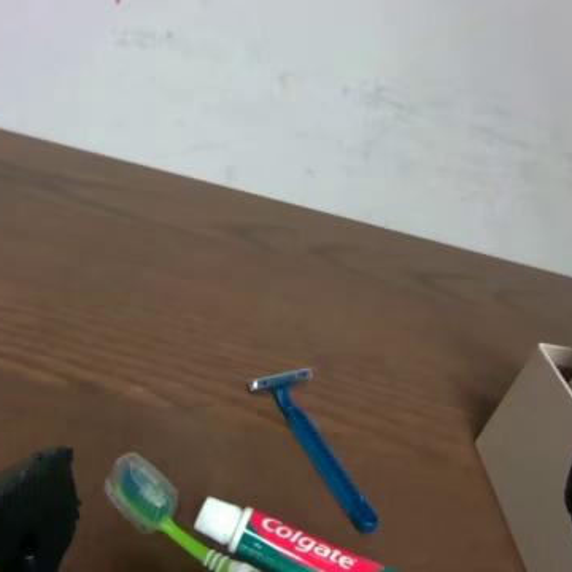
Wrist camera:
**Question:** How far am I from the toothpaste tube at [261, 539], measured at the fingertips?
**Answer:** Around 17.2 cm to the toothpaste tube at [261, 539].

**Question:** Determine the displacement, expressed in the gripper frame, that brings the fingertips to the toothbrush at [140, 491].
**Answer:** Approximately 8.2 cm to the left, 12.5 cm down and 10.7 cm forward.

